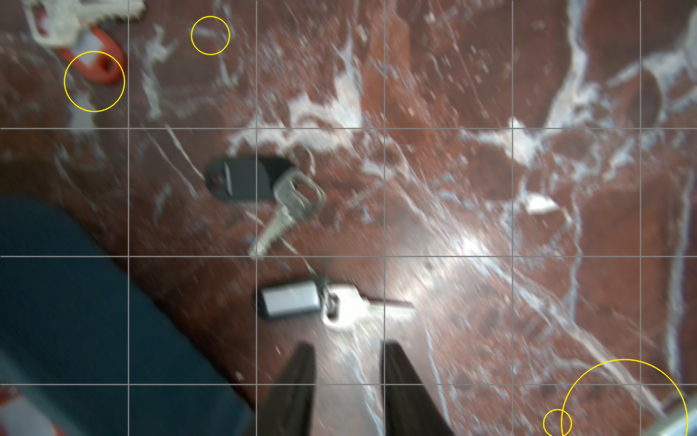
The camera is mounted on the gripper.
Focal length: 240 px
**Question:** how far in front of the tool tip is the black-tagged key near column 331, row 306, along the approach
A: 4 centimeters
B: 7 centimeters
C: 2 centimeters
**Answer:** A

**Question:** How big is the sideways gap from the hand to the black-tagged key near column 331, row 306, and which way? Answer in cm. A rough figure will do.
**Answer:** Left: 1 centimeter

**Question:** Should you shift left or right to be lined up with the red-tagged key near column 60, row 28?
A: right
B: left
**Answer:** B

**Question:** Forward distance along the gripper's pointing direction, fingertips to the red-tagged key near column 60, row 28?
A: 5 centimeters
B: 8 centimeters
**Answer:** B

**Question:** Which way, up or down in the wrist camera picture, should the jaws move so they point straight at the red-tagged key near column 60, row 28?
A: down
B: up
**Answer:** B

